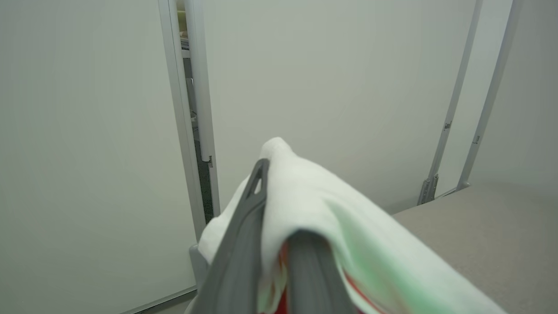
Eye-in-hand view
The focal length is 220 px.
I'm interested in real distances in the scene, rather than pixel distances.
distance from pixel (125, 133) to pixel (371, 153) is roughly 78cm
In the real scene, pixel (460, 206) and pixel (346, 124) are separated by 39cm, point to point.
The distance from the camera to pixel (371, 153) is 85cm.
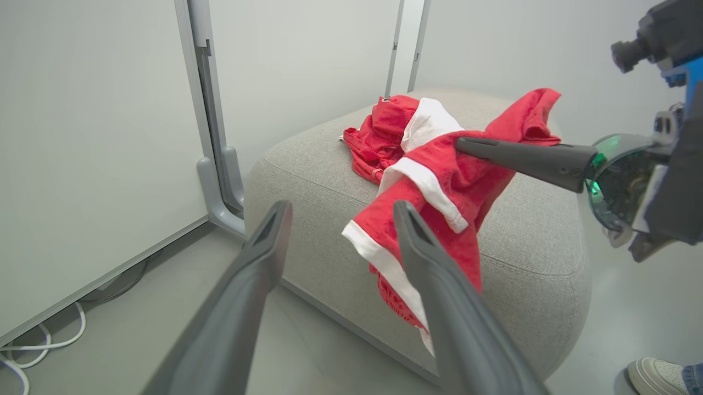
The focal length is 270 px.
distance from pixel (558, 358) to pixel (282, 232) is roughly 39cm
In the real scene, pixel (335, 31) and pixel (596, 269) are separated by 112cm, point to point.
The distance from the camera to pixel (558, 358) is 30cm.
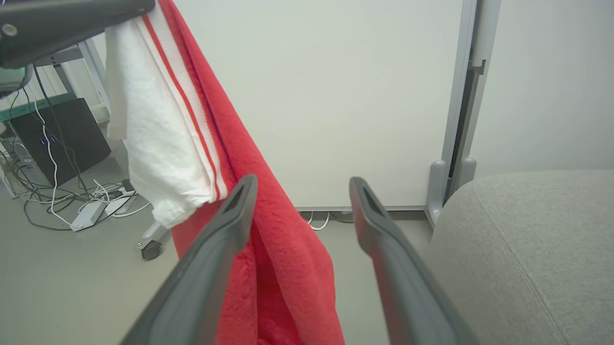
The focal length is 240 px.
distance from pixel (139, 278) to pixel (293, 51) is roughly 82cm
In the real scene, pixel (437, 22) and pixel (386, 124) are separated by 25cm, point to point.
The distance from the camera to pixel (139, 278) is 73cm.
